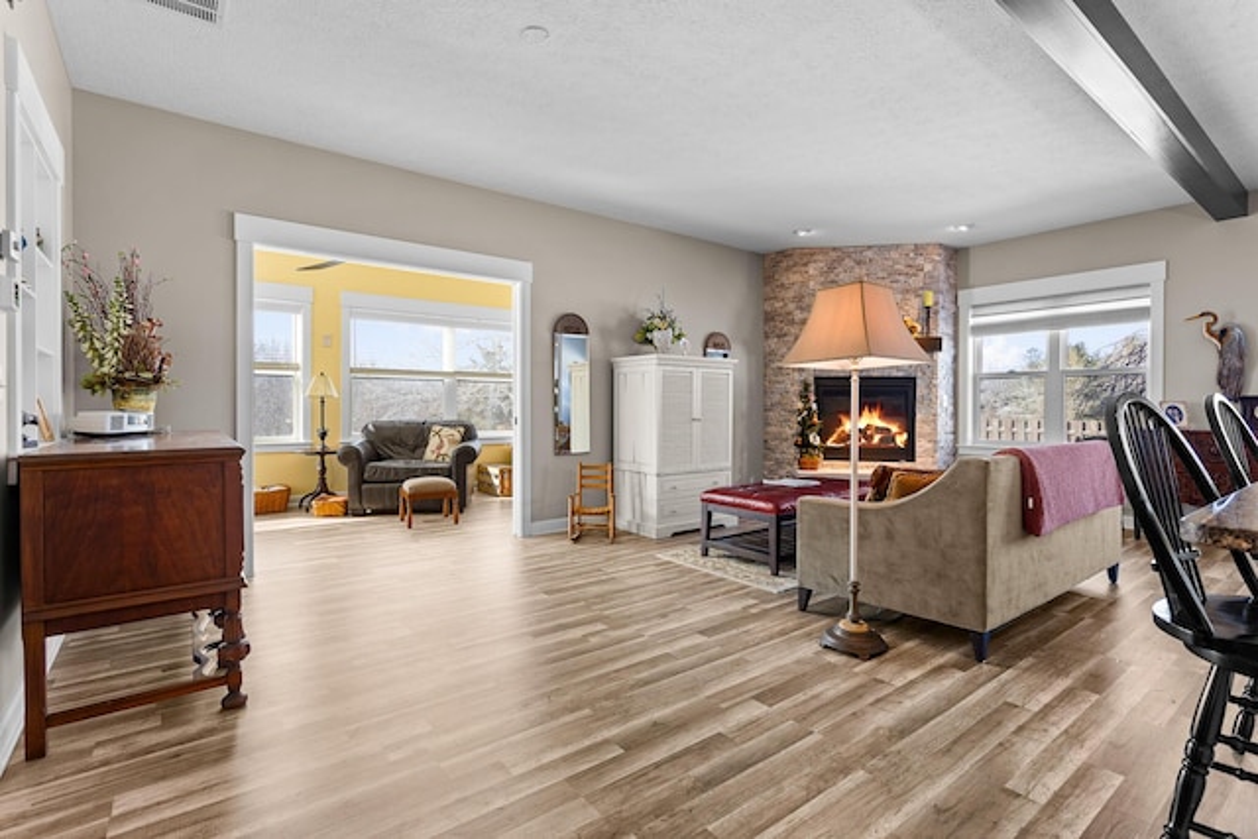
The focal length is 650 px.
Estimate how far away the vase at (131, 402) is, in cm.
302.3
